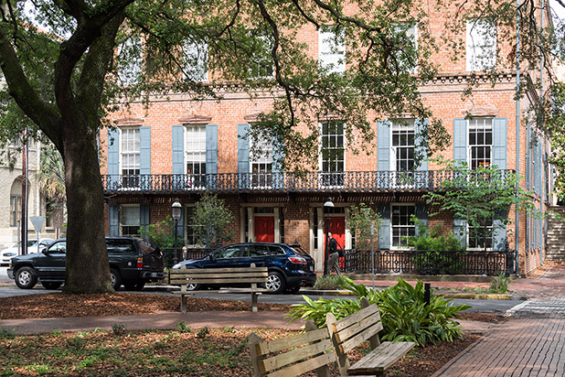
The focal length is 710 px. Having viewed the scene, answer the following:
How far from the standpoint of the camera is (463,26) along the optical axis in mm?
20713

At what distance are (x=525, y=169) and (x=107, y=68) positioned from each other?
19373 mm

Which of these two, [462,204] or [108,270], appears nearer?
[108,270]

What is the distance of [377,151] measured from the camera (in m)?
31.3

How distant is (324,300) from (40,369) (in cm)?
541

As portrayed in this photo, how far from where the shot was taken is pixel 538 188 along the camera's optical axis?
36878 millimetres

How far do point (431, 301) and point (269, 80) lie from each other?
1317cm

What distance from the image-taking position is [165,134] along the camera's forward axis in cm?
3452

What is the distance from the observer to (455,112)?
3054 cm

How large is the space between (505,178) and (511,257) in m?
3.16

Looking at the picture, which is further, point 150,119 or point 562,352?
point 150,119

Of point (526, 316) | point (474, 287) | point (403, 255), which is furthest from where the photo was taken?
point (403, 255)

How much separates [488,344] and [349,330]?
4895 millimetres

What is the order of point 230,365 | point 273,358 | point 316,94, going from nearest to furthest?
point 273,358 < point 230,365 < point 316,94

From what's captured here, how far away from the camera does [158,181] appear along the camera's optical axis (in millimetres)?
34325

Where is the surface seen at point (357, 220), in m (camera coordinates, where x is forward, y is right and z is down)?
(29.58, 3.11, 1.36)

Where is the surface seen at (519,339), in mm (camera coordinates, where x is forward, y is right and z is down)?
(11841, 4015, 2560)

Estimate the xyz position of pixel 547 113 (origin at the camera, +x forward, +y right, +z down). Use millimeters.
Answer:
(18878, 7100, -2025)

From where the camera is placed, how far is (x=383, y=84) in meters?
19.6

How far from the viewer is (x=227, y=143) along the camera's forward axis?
33.8 m

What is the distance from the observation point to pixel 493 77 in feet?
64.4

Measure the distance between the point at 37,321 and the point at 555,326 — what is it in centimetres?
1005

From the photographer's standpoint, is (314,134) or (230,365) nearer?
(230,365)
